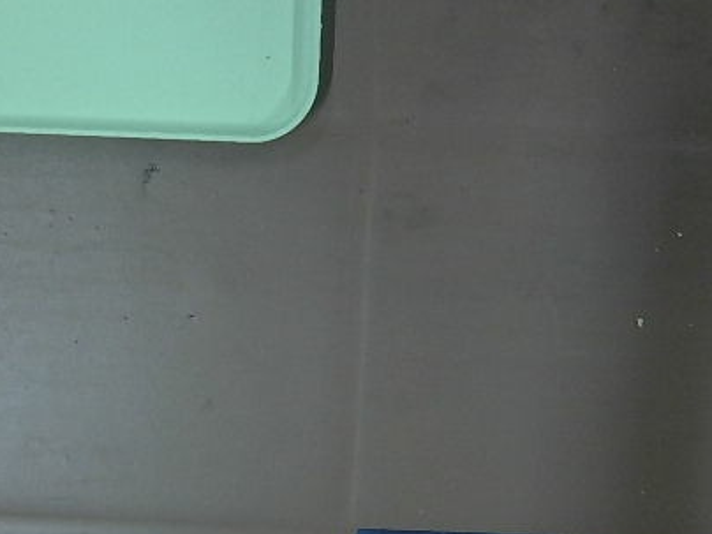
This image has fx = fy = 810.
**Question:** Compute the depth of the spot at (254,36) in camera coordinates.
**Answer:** around 17.1 inches

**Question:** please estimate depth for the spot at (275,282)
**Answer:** around 17.9 inches

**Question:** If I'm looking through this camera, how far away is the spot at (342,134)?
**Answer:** around 17.6 inches

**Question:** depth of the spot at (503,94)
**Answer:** around 17.6 inches

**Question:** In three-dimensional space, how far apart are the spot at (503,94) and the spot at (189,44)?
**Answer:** around 6.7 inches

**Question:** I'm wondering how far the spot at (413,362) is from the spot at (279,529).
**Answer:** around 5.0 inches

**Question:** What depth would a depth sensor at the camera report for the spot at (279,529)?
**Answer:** around 18.8 inches

